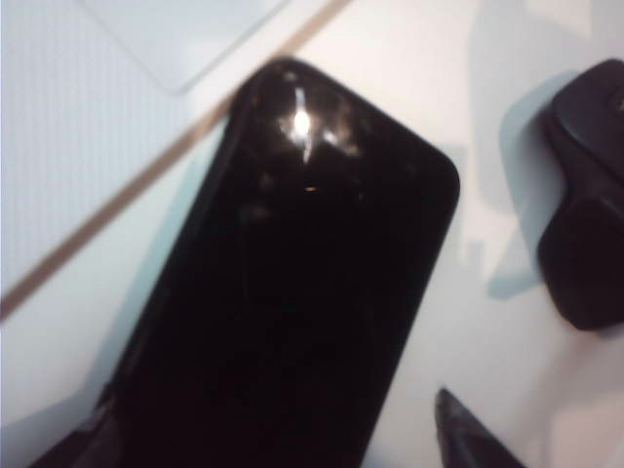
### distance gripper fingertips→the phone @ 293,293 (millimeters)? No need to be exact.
41 mm

